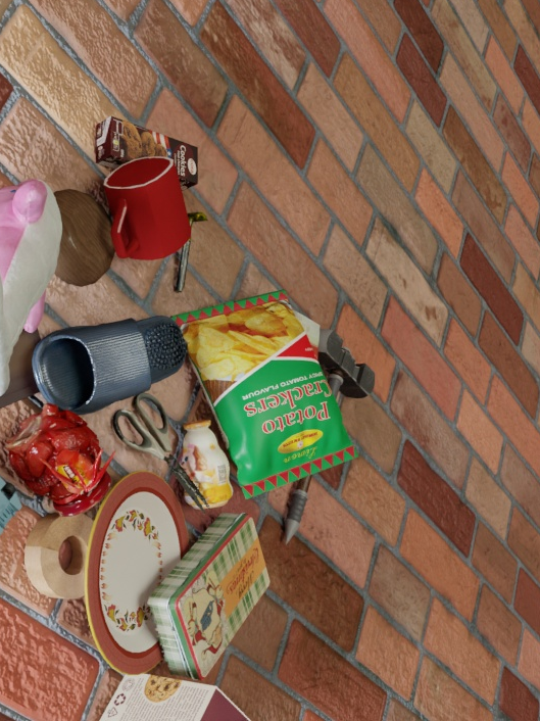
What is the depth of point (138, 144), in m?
1.168
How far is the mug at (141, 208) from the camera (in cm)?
111.8
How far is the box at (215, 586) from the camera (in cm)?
115.1
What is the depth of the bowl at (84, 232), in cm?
110.2
